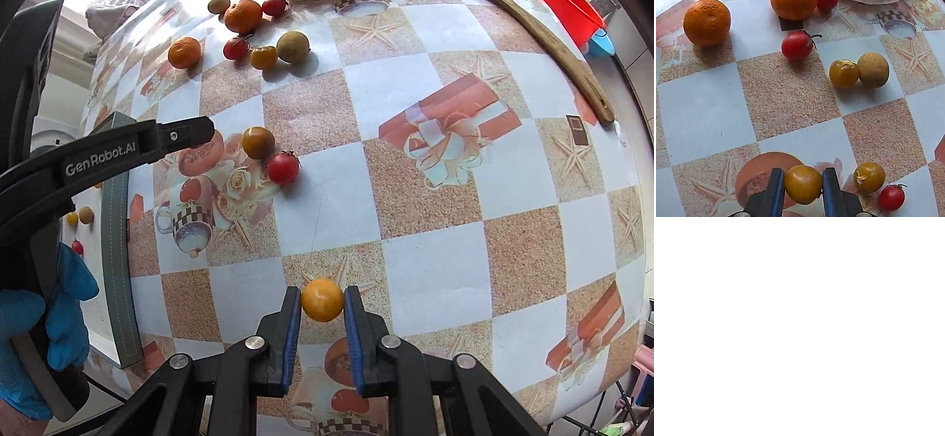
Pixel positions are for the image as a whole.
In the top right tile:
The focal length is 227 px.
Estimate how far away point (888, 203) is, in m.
0.15
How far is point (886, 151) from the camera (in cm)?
17.1
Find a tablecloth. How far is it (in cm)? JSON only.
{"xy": [765, 100], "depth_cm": 16.1}
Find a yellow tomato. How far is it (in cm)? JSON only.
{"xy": [803, 184], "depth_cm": 11.0}
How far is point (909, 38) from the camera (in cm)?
20.5
